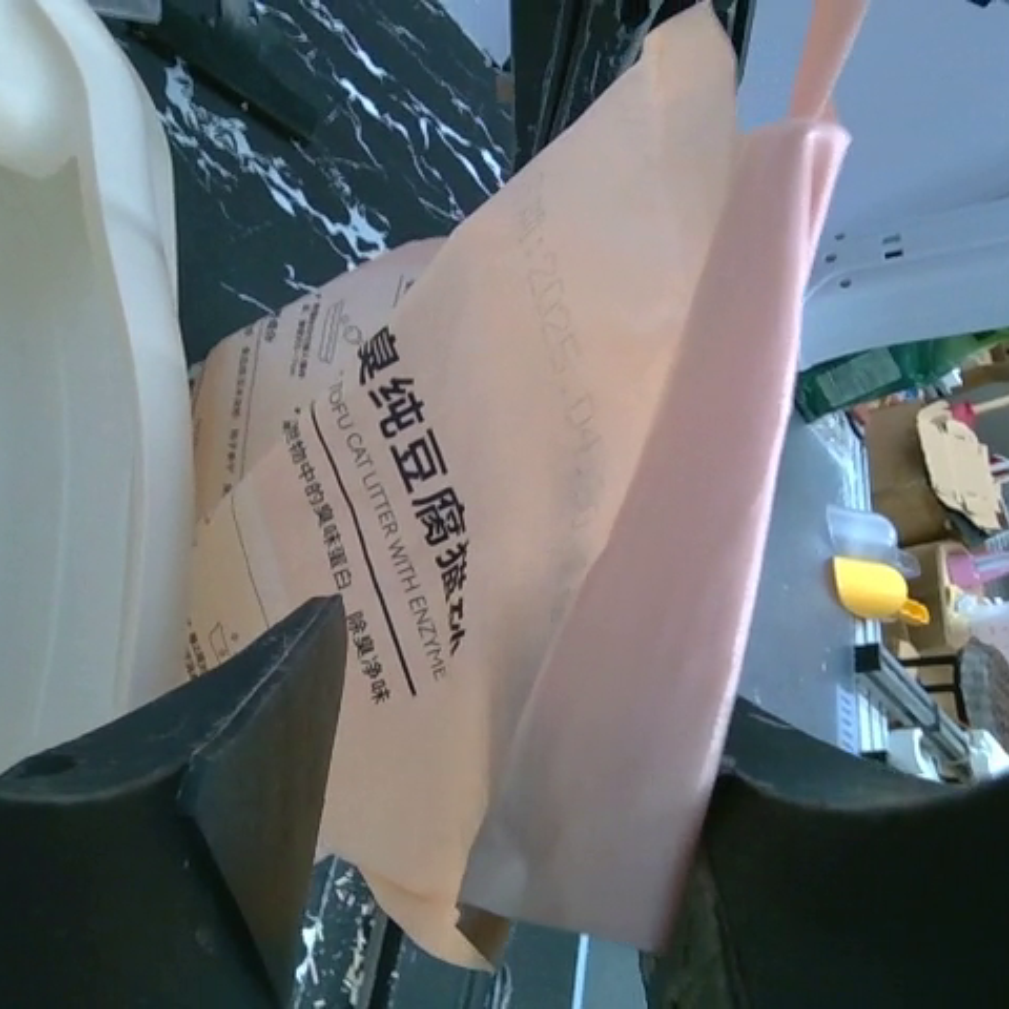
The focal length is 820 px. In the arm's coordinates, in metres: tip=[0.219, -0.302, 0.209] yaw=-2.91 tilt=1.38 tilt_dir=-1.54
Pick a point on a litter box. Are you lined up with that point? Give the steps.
Litter box: at (1, 114)
Going straight down, the gripper lands at: (69, 734)
Gap right in the picture ≈ -0.081 m
Gap up in the picture ≈ 0.156 m
Picture right, in the arm's axes = (cos(yaw), sin(yaw)) = (cos(-2.91), sin(-2.91)) = (-0.973, -0.230)
Picture up, in the arm's axes = (-sin(yaw), cos(yaw)) = (0.230, -0.973)
Move = gap right × picture right + gap up × picture up = -0.081 × (-0.973, -0.230) + 0.156 × (0.230, -0.973) = (0.115, -0.133) m
Goal = tip + move = (0.219, -0.302) + (0.115, -0.133) = (0.334, -0.435) m
Length of the move = √(0.115² + (-0.133)²) = 0.176 m
Lined up (within 0.02 m)? 0.176 ≥ 0.02, so no
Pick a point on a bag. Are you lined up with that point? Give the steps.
Bag: at (516, 488)
Going straight down, the gripper lands at: (69, 734)
Gap right in the picture ≈ 0.001 m
Gap up in the picture ≈ 0.022 m
Picture right, in the arm's axes = (cos(yaw), sin(yaw)) = (cos(-2.91), sin(-2.91)) = (-0.973, -0.230)
Picture up, in the arm's axes = (-sin(yaw), cos(yaw)) = (0.230, -0.973)
Move = gap right × picture right + gap up × picture up = 0.001 × (-0.973, -0.230) + 0.022 × (0.230, -0.973) = (0.004, -0.022) m
Goal = tip + move = (0.219, -0.302) + (0.004, -0.022) = (0.223, -0.324) m
Length of the move = √(0.004² + (-0.022)²) = 0.022 m
Lined up (within 0.02 m)? 0.022 ≥ 0.02, so no
